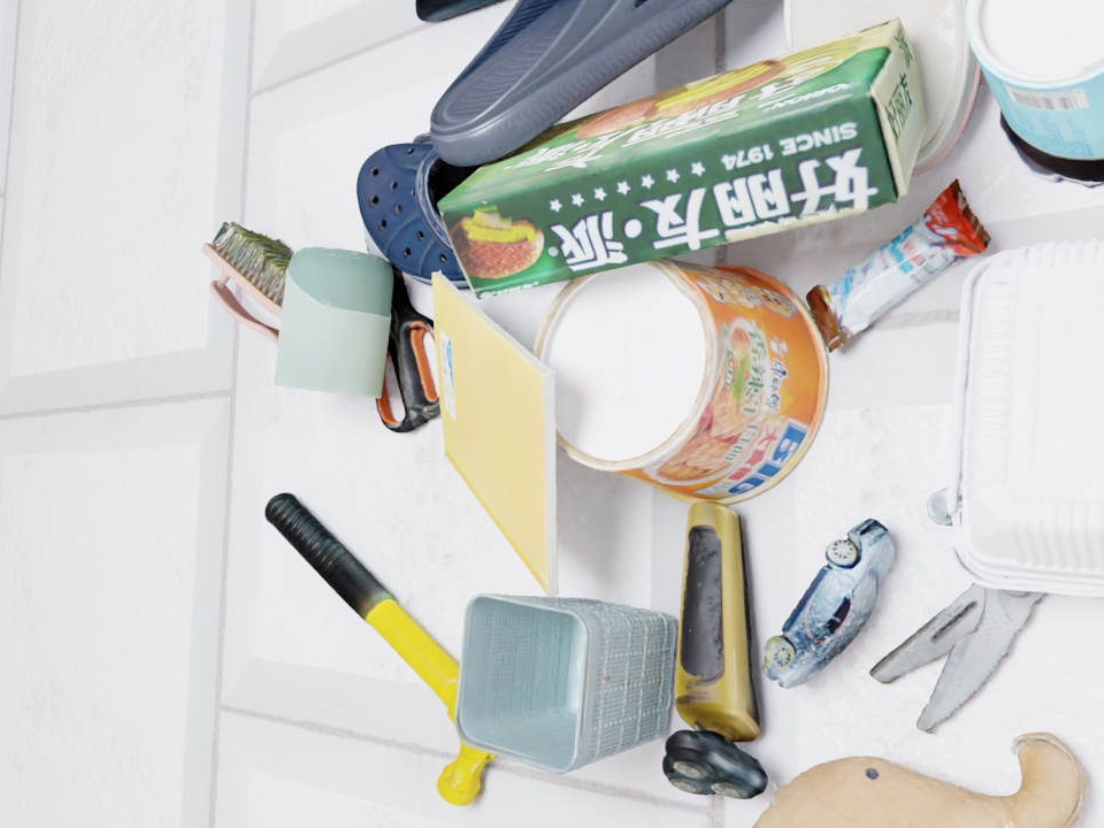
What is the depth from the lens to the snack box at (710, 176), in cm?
56.6
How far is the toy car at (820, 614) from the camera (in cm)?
57.0
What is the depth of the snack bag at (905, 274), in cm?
57.9
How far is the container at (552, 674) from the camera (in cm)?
63.8
